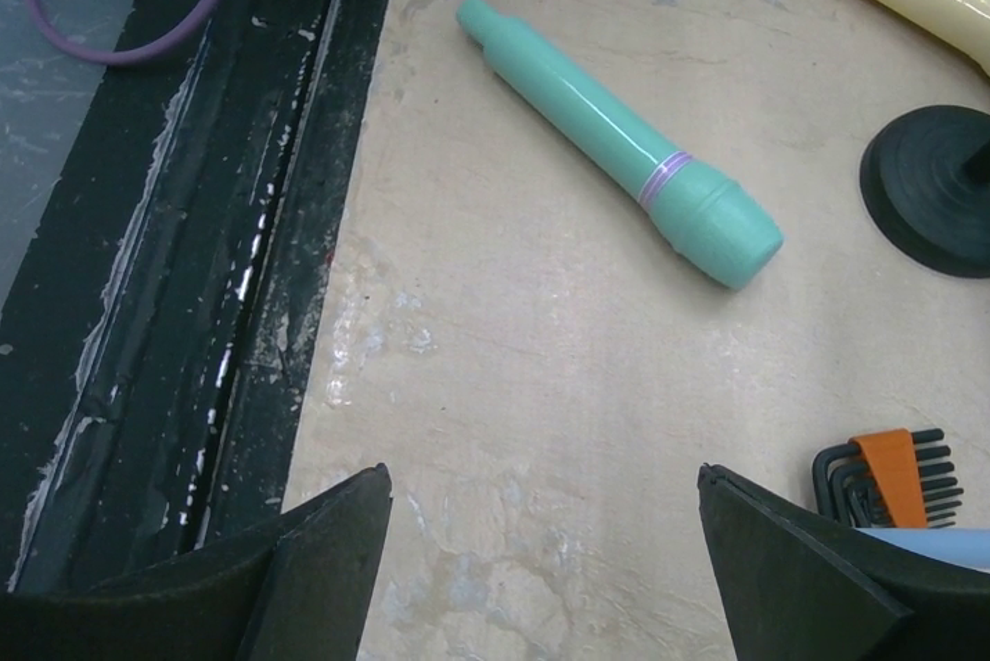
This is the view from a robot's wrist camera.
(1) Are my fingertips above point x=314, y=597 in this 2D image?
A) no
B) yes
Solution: B) yes
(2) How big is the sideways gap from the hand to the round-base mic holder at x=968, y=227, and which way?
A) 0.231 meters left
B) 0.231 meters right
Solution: B) 0.231 meters right
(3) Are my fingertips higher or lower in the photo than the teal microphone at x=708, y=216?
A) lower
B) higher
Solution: A) lower
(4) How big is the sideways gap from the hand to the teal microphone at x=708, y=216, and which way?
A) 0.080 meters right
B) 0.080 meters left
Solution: A) 0.080 meters right
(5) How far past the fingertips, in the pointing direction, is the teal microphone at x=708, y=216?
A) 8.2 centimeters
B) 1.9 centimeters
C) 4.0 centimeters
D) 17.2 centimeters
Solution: D) 17.2 centimeters
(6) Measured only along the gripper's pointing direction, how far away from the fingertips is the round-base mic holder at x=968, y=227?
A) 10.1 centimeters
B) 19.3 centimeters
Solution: B) 19.3 centimeters
